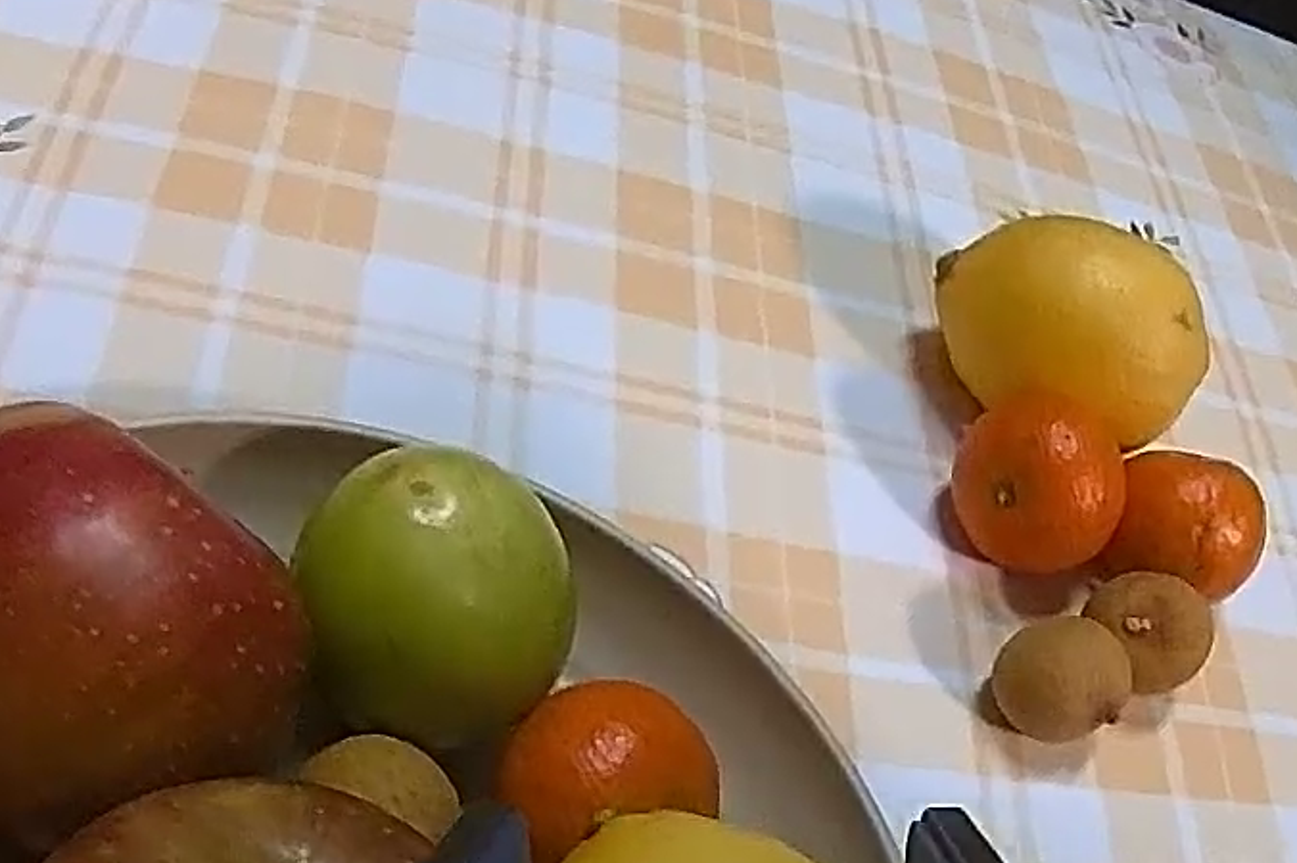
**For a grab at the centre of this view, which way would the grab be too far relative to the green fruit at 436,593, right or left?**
Right.

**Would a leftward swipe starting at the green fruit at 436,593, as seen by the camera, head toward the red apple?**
Yes.

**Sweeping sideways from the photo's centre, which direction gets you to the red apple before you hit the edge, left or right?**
Left.

